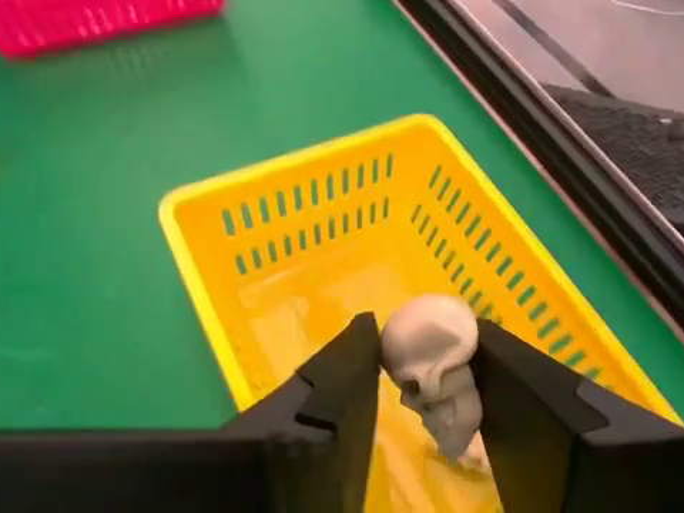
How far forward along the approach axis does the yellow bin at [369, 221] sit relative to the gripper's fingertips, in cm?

About 11.5 cm.

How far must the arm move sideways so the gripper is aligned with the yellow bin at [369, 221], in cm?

Left: 1.7 cm.

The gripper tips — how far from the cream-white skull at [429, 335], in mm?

About 18 mm.

